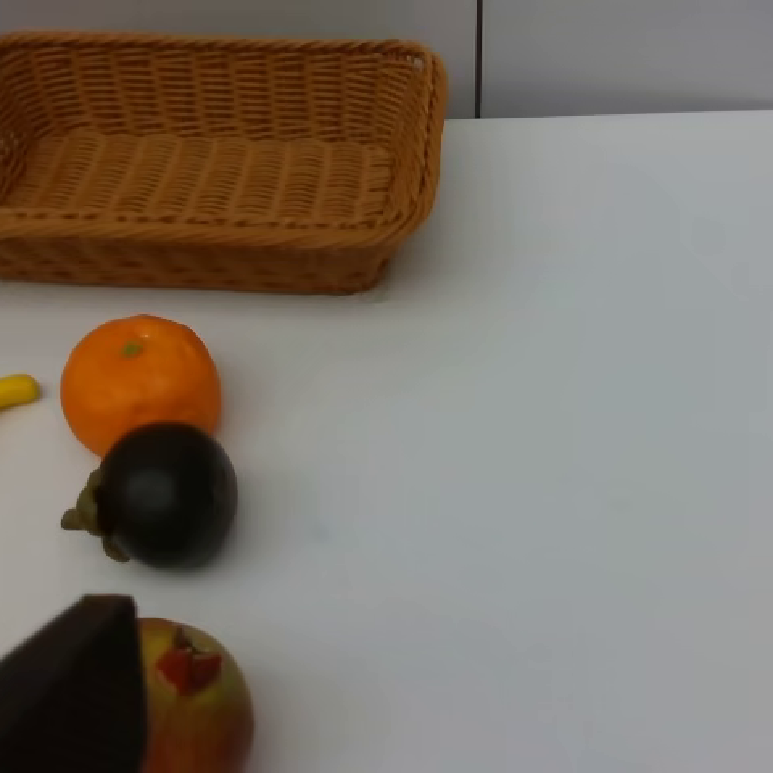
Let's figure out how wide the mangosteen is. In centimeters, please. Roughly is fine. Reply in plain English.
The span of the mangosteen from edge to edge is 6 cm.
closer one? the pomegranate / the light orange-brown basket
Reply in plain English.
Between the pomegranate and the light orange-brown basket, the one that comes first in depth is the pomegranate.
